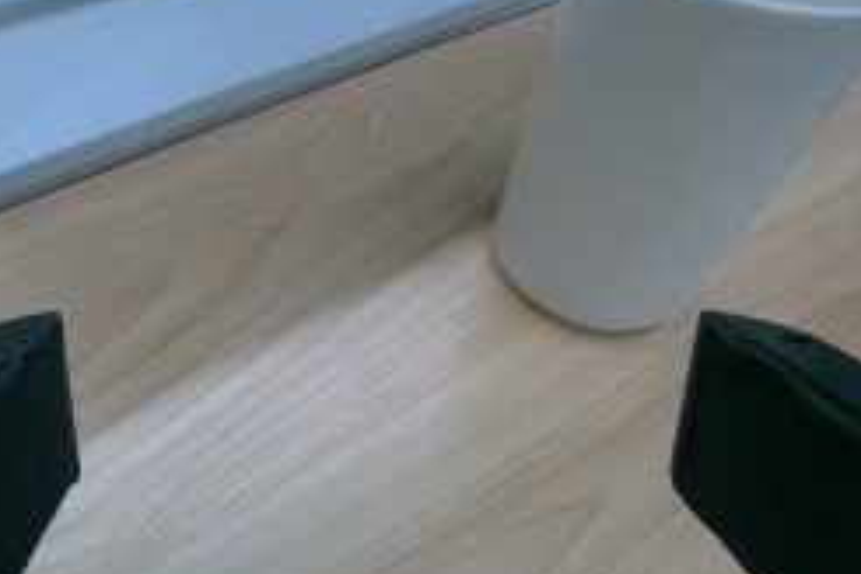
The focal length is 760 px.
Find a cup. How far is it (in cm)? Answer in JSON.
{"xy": [698, 124], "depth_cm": 16.9}
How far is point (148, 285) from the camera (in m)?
0.226
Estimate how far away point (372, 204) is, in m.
0.256
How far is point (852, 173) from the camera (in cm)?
29.4
